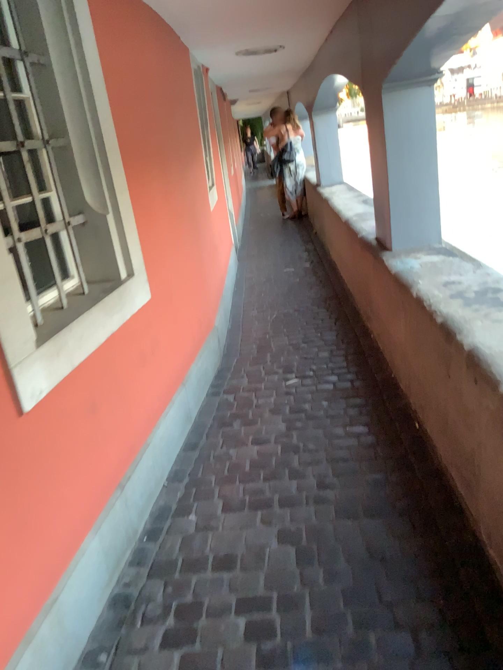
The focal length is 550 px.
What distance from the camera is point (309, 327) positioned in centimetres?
388

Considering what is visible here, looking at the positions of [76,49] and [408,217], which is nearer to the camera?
[76,49]

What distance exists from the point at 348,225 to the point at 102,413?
3.28 m

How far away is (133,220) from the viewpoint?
227 cm

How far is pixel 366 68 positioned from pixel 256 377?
1761mm

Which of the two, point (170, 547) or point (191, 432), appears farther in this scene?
point (191, 432)

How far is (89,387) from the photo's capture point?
72.0 inches

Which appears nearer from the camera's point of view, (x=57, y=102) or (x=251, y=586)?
(x=251, y=586)

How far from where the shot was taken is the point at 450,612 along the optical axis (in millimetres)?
1552

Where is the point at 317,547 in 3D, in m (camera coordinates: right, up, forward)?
(0.22, -0.74, 1.86)

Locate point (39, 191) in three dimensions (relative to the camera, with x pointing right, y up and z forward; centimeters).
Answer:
(-72, 46, 188)

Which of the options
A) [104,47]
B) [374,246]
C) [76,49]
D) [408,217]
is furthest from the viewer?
[374,246]

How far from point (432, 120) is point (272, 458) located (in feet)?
6.33

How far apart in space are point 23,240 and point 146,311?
754 millimetres

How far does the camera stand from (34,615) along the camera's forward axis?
1421mm

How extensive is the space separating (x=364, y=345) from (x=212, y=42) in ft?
7.54

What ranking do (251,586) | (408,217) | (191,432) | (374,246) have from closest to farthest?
(251,586)
(191,432)
(408,217)
(374,246)

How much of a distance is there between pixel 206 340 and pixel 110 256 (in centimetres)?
135

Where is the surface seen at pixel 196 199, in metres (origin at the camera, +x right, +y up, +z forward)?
(-0.33, 0.78, 3.36)

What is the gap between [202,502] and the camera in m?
2.19

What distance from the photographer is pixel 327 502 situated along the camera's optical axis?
2.07m

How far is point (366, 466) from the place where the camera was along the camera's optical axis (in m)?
2.24

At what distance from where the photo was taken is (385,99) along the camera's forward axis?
2824mm
